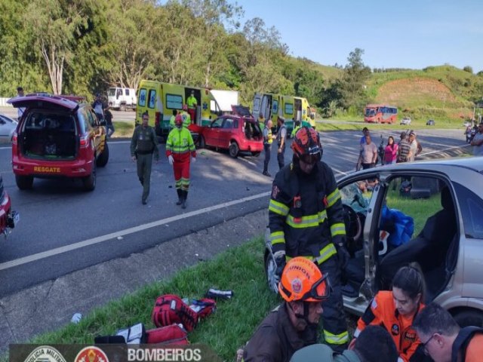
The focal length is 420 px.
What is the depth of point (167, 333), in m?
3.570
